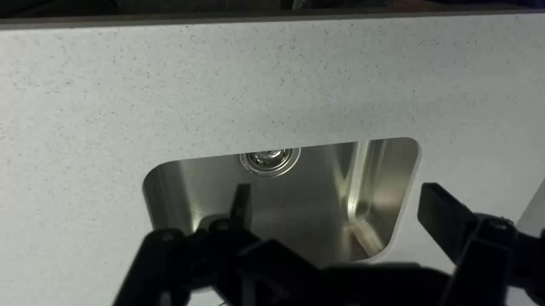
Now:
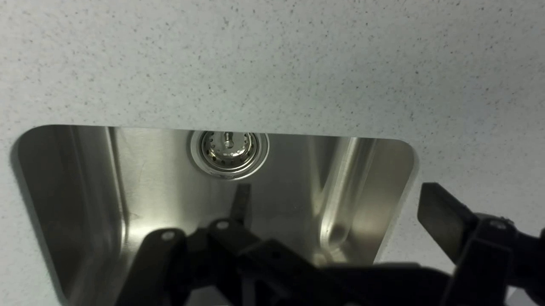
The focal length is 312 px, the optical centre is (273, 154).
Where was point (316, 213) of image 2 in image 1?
[342, 194]
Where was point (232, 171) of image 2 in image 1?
[272, 169]
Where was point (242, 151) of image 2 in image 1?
[278, 153]
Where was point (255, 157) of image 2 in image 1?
[290, 157]
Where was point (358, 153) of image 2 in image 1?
[372, 146]
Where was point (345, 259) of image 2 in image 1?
[371, 228]
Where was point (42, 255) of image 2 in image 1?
hidden
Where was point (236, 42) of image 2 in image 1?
[289, 91]
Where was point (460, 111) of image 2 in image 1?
[448, 112]
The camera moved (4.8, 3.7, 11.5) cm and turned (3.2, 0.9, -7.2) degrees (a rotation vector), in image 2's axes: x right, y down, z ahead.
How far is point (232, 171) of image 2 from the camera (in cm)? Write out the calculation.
Match in image 1: (272, 169)
Lens distortion: small
Corrected for the turn = (272, 169) rotated by (-3.2, -0.9, 7.2) degrees = (264, 186)
Shift in x = 264 - 232 = 32 px
Pixels from centre = 264 - 273 = -9 px
Depth = (focal length * move right - pixels from centre * move ahead) / shift = (312 * 4.8 - (-9) * 11.5) / 32 = (1497.6 - (-103.5)) / 32 = 1601.1 / 32 = 50.0 cm
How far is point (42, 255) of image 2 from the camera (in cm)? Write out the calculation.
Match in image 1: hidden, so can't triangulate
Estimated depth ≈ 32.0 cm
